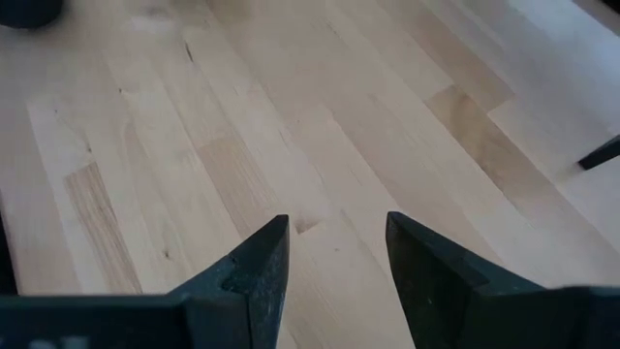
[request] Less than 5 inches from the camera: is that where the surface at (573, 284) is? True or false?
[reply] False
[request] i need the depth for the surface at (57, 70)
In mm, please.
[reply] Roughly 362 millimeters
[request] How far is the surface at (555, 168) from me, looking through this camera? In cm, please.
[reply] Roughly 31.0 centimeters
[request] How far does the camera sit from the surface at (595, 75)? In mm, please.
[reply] Roughly 351 millimeters
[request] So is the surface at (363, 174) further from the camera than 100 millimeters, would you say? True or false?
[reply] True
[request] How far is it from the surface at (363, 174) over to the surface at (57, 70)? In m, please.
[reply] Roughly 0.371 meters
